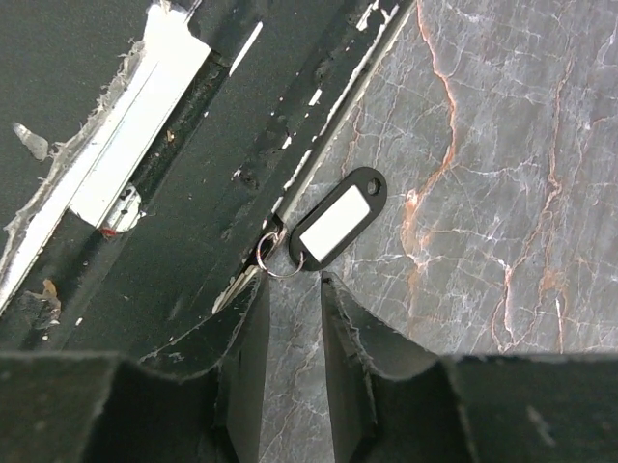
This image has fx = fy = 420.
**does the spot at column 164, row 343 sit closer to the lens than the spot at column 562, row 344 does**
yes

**Tell me the distance between the camera and the spot at column 5, row 169. A rough figure will do.**
Close to 5 inches.

**Determine whether the spot at column 489, row 126 is positioned at a distance of less than 10 inches from the camera.**
yes

**How far into the scene is the spot at column 545, row 303, counting from the camera? A rough figure will do.**
The camera is 8 inches from the spot at column 545, row 303.

**Find the depth of the spot at column 588, row 198. A rough figure will do.**
About 8 inches from the camera.

**What's the depth of the spot at column 425, row 196 in this frame? A rough figure will do.**
Depth: 7 inches.

**Estimate the distance that separates the spot at column 588, row 198 and the spot at column 545, row 303. A rough figure will do.**
That's roughly 2 inches.

